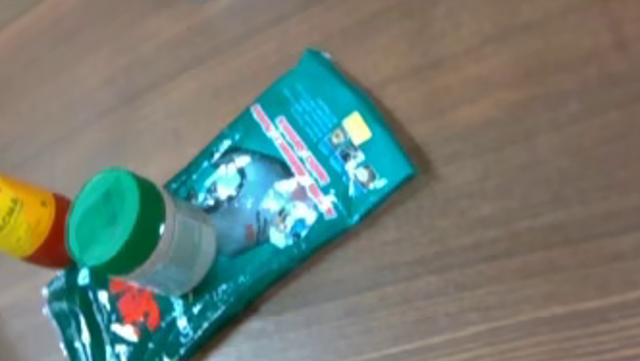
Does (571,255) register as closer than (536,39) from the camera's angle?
Yes

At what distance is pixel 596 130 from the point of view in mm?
354

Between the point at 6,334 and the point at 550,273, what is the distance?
1.419 feet

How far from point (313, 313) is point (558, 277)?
14.0 centimetres

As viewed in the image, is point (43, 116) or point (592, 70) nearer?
point (592, 70)

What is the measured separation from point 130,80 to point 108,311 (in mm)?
227

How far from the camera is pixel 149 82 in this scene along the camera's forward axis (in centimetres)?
55.2

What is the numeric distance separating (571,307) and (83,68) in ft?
1.620

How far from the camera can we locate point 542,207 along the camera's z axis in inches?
13.83

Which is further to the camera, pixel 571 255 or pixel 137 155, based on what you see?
pixel 137 155

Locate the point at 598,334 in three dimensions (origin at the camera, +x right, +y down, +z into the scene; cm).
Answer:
(13.1, 7.3, 31.6)

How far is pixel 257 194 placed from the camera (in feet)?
1.389

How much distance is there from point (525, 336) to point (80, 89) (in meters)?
0.468

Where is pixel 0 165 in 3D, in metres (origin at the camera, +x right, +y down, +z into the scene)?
(-0.334, -0.016, 0.618)

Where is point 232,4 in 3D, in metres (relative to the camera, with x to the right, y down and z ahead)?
(-0.078, -0.153, 0.539)

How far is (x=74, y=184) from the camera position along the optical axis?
548 millimetres

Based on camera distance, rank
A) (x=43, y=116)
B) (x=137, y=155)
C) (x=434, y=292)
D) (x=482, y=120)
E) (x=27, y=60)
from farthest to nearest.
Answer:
(x=27, y=60) > (x=43, y=116) > (x=137, y=155) > (x=482, y=120) > (x=434, y=292)

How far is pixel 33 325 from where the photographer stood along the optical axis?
50.1 cm

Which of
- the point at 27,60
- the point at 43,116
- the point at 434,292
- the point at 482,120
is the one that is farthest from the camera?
the point at 27,60

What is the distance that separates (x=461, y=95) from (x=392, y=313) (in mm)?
141

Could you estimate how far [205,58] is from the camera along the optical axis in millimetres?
528

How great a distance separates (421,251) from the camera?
0.372 meters

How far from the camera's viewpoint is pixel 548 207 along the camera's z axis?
0.350 metres
